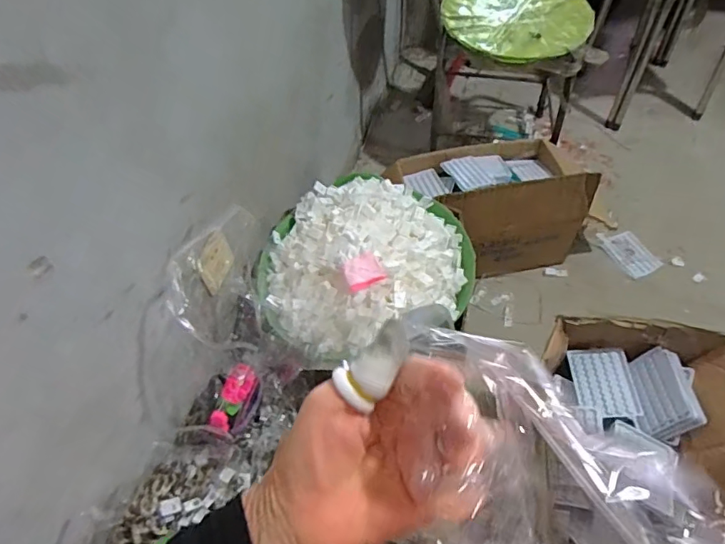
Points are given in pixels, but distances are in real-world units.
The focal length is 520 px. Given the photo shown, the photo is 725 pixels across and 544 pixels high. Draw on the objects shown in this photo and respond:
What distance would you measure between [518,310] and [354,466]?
3.446 ft

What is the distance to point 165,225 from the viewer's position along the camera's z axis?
713 mm

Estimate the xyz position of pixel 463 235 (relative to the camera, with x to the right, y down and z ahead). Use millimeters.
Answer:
(187, -68, 966)

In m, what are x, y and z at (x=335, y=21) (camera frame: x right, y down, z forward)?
(-0.060, -0.566, 1.180)

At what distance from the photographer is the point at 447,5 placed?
1231 mm

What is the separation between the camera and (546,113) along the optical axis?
5.321 ft

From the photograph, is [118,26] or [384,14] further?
[384,14]

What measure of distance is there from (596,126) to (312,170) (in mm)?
958

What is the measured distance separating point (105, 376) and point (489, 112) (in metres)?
1.402

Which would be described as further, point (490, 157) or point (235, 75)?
point (490, 157)

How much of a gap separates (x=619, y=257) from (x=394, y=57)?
98.7 cm

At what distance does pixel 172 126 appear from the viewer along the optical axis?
2.201ft

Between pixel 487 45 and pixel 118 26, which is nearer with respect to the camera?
pixel 118 26

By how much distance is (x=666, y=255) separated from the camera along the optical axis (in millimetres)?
1316

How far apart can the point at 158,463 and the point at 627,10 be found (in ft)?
6.230

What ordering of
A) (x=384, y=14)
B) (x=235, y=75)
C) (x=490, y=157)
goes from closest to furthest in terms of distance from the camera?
(x=235, y=75)
(x=490, y=157)
(x=384, y=14)

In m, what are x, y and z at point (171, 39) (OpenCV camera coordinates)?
(-0.232, -0.282, 0.634)

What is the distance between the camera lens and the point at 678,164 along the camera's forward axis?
1524 millimetres

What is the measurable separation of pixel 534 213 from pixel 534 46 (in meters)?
0.376

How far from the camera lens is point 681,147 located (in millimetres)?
1572

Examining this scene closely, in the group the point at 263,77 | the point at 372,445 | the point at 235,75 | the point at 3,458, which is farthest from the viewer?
the point at 263,77

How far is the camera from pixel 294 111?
105.8 cm

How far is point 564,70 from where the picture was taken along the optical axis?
119.4cm
